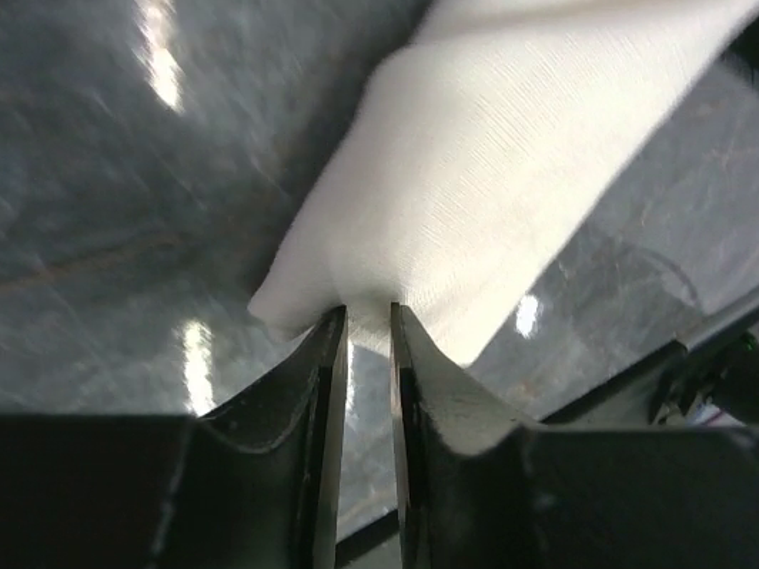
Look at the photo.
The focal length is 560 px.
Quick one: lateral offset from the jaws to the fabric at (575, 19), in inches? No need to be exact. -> Around 2 in right.
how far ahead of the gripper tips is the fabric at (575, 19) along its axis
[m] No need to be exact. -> Close to 0.05 m.
